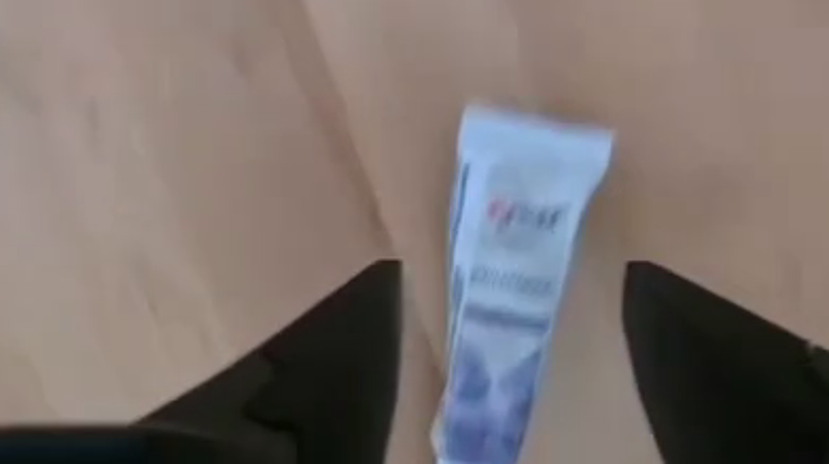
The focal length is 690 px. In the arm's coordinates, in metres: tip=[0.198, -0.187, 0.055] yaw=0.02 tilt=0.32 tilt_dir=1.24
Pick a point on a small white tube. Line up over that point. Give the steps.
Small white tube: at (509, 289)
Going straight down, the gripper lands at: (476, 252)
Gap right in the picture ≈ 0.008 m
Gap up in the picture ≈ -0.008 m
Picture right, in the arm's axes = (cos(yaw), sin(yaw)) = (cos(0.02), sin(0.02)) = (1.000, 0.020)
Picture up, in the arm's axes = (-sin(yaw), cos(yaw)) = (-0.020, 1.000)
Move = gap right * picture right + gap up * picture up = 0.008 * (1.000, 0.020) + (-0.008) * (-0.020, 1.000) = (0.008, -0.008) m
Target = tip + move = (0.198, -0.187) + (0.008, -0.008) = (0.206, -0.195) m
Distance to move = sqrt(0.008^2 + (-0.008)^2) = 0.011 m
Already lined up (within 0.02 m)? 0.011 < 0.02, so yes
